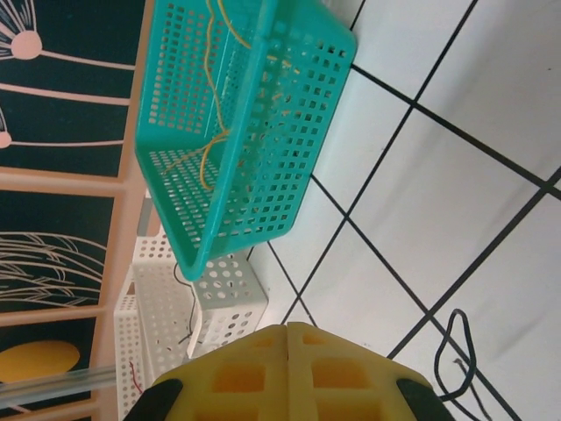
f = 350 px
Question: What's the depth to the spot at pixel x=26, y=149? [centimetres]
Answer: 53.4 cm

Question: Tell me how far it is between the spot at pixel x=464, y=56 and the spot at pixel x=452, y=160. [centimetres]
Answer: 6.3 cm

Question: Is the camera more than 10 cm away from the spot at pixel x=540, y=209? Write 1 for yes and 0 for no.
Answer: 1

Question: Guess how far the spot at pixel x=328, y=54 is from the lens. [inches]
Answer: 10.2 in

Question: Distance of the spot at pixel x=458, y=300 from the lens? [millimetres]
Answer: 205 mm

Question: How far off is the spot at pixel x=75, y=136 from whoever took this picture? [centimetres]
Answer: 55.2 cm

